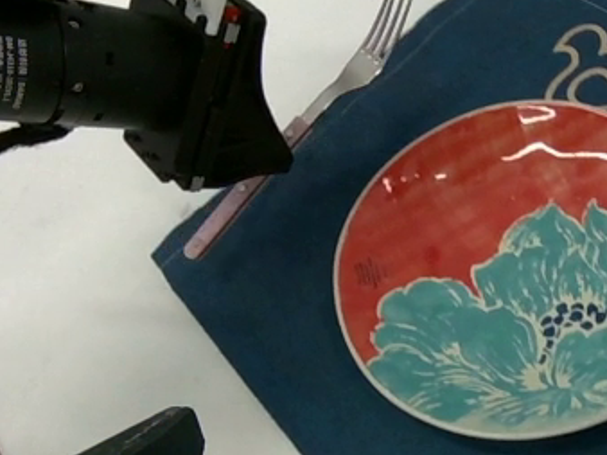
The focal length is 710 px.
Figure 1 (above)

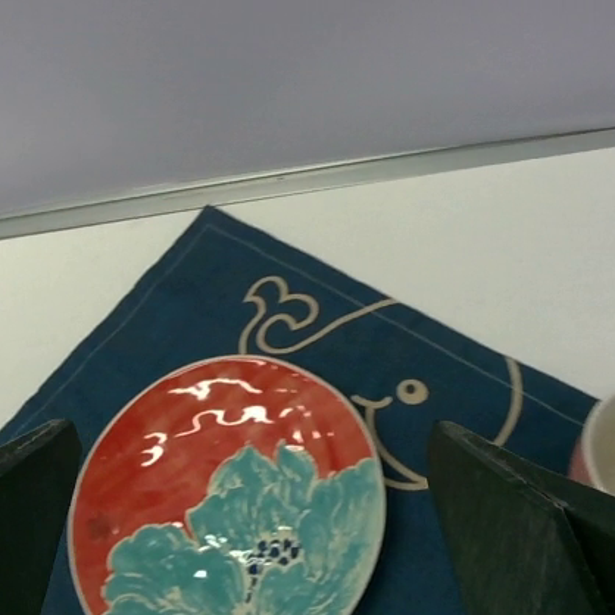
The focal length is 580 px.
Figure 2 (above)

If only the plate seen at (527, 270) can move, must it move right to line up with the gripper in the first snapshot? Nope
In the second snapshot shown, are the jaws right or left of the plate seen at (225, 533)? right
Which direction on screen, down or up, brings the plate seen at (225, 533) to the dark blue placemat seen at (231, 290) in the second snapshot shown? up
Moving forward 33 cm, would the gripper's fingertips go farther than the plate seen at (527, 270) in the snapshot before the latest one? Yep
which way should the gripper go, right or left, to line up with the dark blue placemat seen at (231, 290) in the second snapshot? left
